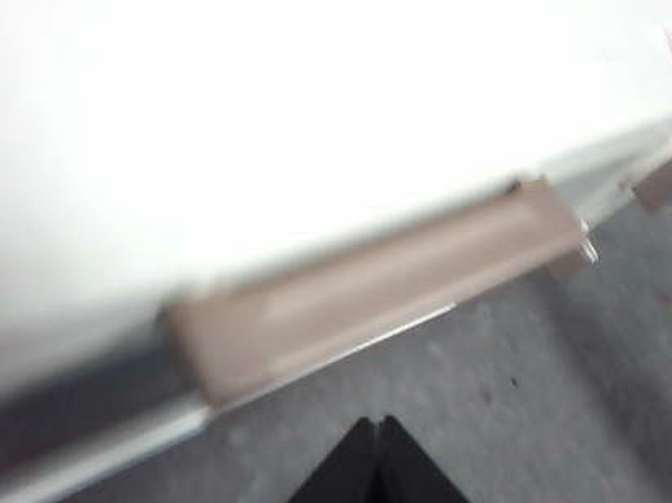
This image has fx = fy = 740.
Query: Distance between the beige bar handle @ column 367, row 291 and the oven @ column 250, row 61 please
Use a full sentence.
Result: The Euclidean distance from the beige bar handle @ column 367, row 291 to the oven @ column 250, row 61 measures 68 mm.
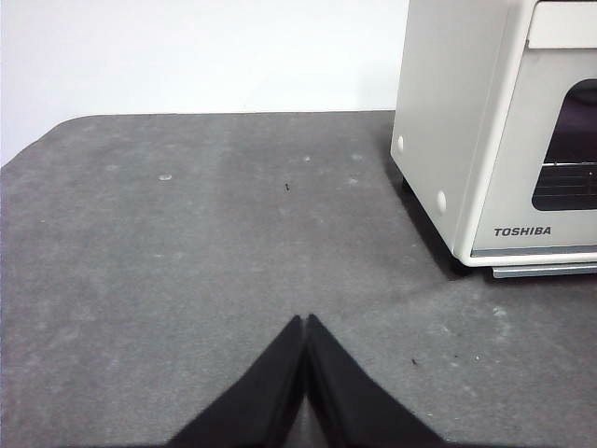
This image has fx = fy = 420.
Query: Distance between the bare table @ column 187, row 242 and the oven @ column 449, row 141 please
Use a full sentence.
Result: The Euclidean distance from the bare table @ column 187, row 242 to the oven @ column 449, row 141 measures 238 mm.
